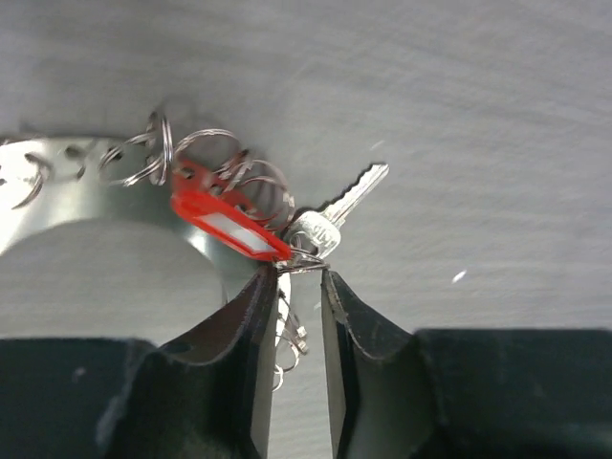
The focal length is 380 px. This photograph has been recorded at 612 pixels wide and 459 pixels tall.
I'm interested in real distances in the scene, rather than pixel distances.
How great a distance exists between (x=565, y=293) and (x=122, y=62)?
27.5cm

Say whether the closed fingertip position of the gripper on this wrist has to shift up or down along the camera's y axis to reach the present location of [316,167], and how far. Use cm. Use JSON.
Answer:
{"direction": "up", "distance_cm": 4.3}

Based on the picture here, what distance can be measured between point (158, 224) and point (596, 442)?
5.13 inches

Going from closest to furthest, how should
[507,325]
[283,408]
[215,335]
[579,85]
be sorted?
1. [215,335]
2. [579,85]
3. [283,408]
4. [507,325]

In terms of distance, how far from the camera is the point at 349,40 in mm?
126

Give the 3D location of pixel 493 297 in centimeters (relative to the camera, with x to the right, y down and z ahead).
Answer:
(11.0, 3.9, 21.9)

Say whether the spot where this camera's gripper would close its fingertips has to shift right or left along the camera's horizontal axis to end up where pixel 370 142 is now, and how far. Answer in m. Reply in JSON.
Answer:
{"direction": "right", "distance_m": 0.028}

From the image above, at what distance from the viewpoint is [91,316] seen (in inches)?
5.61

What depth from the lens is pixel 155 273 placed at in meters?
0.14

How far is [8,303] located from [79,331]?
0.084 feet

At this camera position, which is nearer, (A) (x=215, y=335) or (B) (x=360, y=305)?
(A) (x=215, y=335)

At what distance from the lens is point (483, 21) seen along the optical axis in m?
0.14

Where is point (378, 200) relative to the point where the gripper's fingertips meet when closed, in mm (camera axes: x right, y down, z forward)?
(34, -31, 11)

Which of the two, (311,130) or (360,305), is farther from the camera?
(311,130)

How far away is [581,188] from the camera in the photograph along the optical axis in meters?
0.20

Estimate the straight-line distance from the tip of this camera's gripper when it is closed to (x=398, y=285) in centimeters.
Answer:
6.3

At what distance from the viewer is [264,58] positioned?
120mm

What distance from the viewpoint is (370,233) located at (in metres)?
0.17

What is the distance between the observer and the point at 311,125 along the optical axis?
0.445 feet

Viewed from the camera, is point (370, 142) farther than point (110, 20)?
Yes

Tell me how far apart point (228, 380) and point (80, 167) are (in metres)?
0.10

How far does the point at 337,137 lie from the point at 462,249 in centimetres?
9.5

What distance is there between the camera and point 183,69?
11.4cm

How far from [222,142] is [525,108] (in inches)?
5.17

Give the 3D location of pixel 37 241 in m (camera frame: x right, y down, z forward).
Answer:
(-0.090, 0.003, 0.124)

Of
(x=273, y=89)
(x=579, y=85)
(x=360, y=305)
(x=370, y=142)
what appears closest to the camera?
(x=360, y=305)

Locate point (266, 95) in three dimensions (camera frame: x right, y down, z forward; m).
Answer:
(-0.014, -0.046, 0.126)
